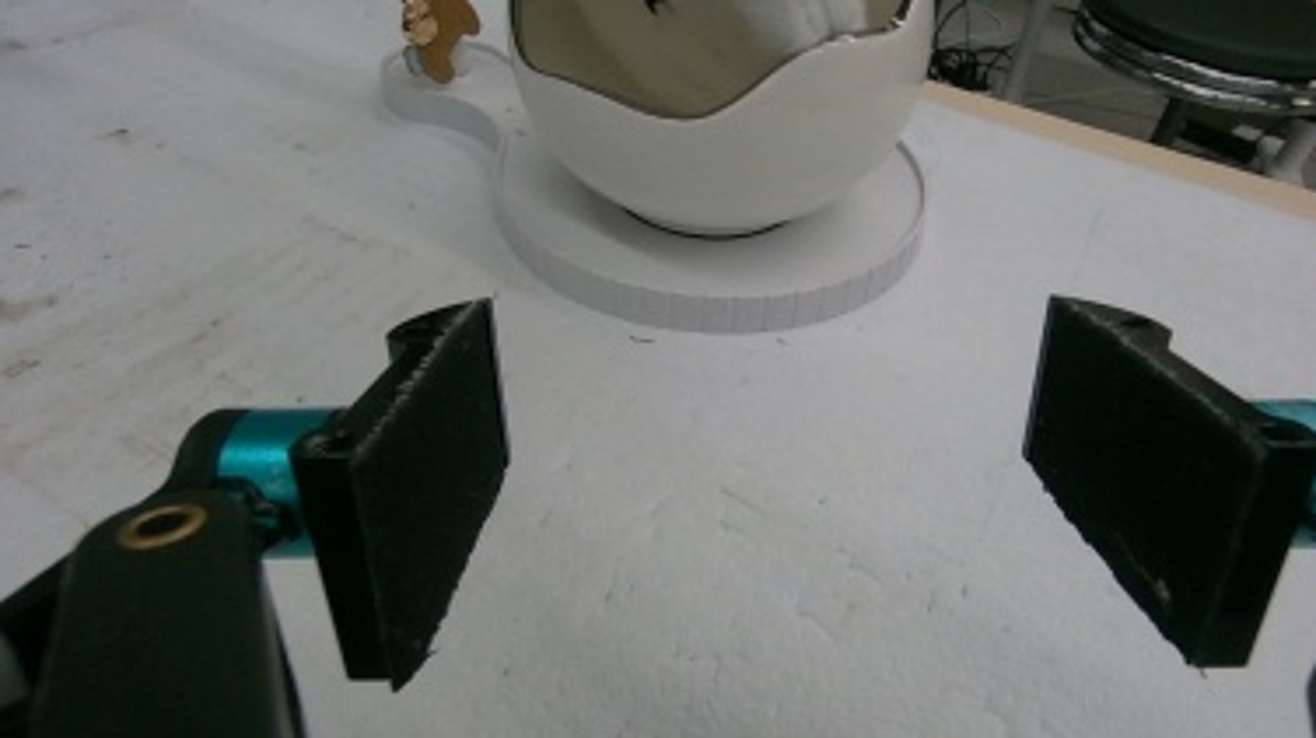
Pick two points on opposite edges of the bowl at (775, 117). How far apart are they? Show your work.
Real size: about 12.0 cm
Edges: (523, 101), (915, 101)
Size in the image = 915 - 523 = 392 px
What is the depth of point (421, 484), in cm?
8.6
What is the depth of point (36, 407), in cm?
21.0
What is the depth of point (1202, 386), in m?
0.082
